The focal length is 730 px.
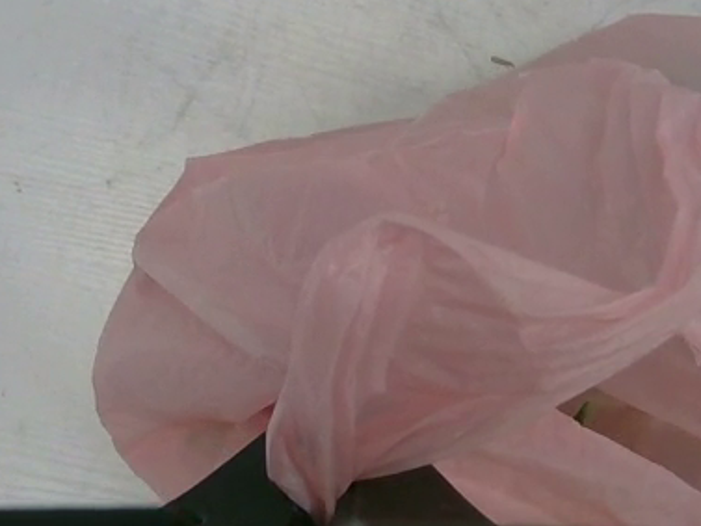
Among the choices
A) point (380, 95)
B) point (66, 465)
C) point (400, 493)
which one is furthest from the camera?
point (380, 95)

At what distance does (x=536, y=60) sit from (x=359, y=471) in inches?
12.62

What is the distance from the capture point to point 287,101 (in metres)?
0.349

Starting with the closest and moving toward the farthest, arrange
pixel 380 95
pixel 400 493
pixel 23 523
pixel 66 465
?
1. pixel 23 523
2. pixel 400 493
3. pixel 66 465
4. pixel 380 95

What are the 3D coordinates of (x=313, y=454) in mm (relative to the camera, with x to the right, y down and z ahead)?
(-5, 25, 96)

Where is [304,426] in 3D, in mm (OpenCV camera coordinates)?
(-7, 24, 107)

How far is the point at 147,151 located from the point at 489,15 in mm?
181

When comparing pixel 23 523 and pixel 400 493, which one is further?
pixel 400 493

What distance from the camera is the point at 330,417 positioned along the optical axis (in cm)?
11.2

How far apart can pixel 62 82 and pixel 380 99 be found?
0.145m

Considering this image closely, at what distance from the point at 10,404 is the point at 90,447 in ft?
0.125

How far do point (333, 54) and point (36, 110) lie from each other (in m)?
0.138

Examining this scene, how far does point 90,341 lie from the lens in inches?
12.66

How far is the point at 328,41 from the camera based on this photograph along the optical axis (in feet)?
1.167

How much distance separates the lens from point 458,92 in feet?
1.184

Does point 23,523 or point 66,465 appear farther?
point 66,465

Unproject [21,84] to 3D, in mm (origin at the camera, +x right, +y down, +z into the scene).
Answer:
(-146, -79, 332)

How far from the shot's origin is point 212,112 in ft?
1.125

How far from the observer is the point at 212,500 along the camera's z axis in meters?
0.080

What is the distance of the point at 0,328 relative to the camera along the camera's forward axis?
0.317 metres

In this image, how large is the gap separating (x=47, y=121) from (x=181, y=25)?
7.5cm

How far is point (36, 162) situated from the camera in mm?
329

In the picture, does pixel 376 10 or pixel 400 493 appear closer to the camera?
pixel 400 493
